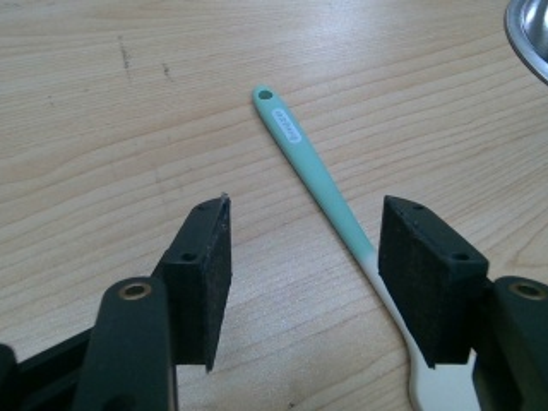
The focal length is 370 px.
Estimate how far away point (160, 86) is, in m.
0.209
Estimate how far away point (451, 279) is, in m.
0.072
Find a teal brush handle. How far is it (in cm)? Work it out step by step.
Location: (283, 125)
Endpoints: (301, 179), (325, 164)
Size in the image = √((325 − 301)² + (179 − 164)²) = 28 px
Real size ≈ 1.4 cm
Depth = focal length × real size ÷ size in the image = 370 × 1.4 ÷ 28 = 18.5 cm
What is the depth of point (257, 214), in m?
0.172
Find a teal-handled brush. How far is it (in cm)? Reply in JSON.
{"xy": [439, 386], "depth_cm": 13.7}
